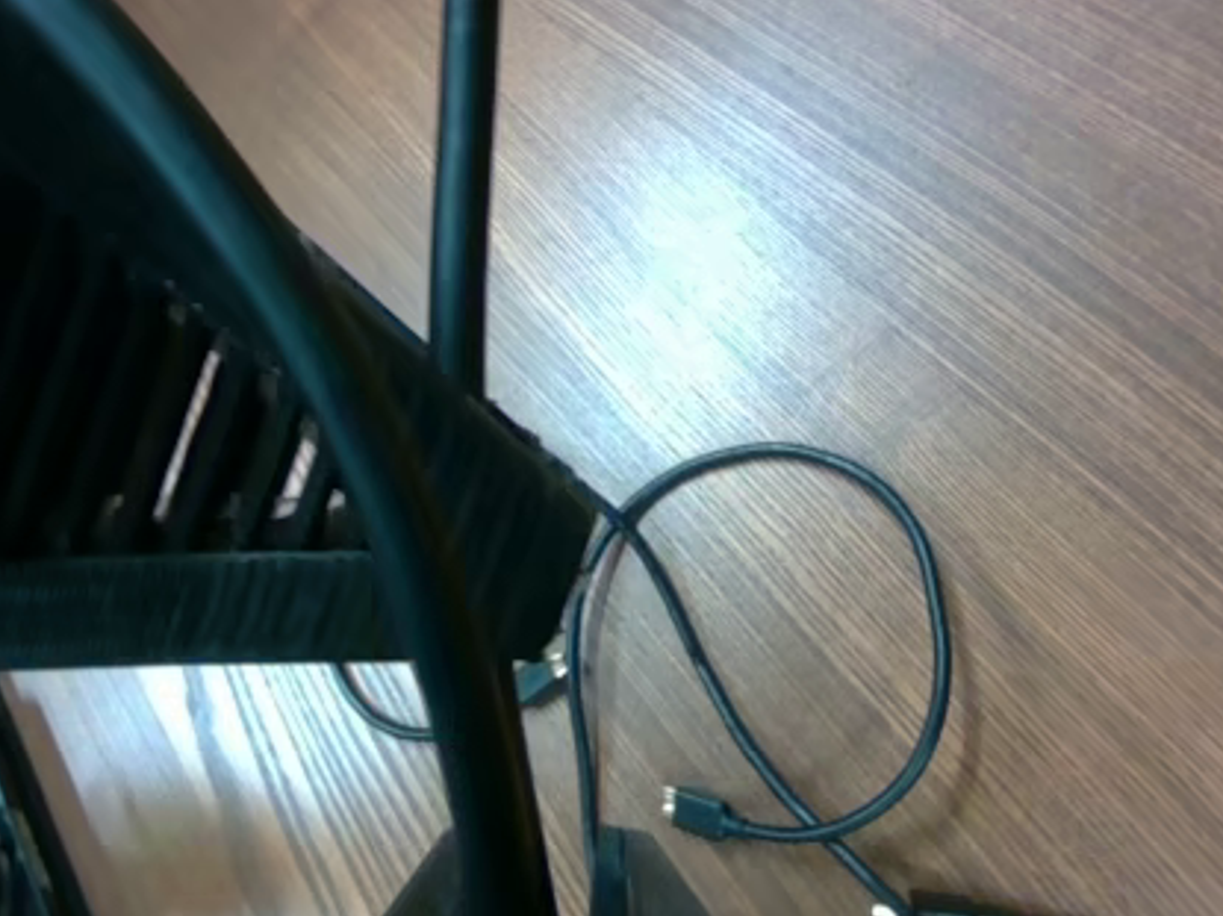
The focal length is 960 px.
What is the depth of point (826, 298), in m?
0.38
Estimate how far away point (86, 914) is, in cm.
45.9
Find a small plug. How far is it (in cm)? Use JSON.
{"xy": [699, 817], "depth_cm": 34.8}
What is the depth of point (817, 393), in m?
0.37
